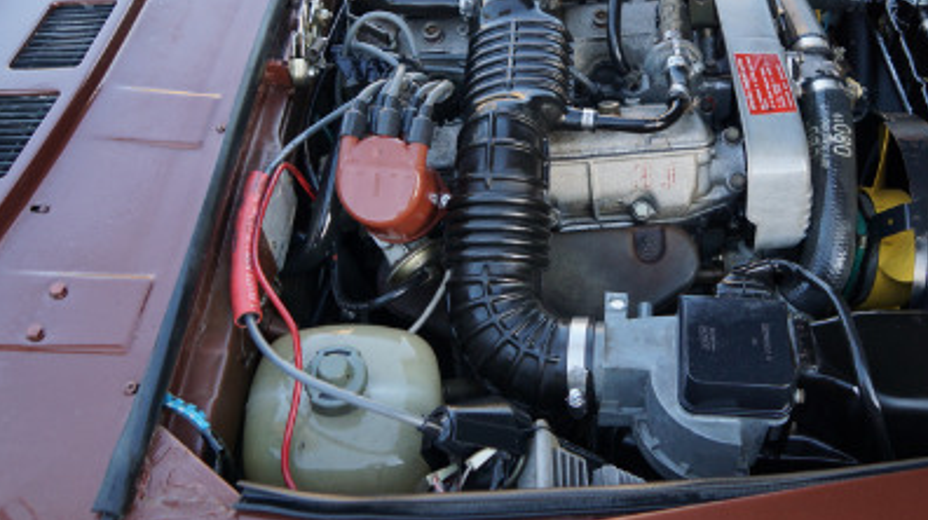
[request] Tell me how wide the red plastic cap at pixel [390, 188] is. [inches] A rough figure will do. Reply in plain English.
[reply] Something like 4 in.
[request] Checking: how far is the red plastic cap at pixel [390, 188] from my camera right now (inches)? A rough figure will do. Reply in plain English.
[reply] 43 in or so.
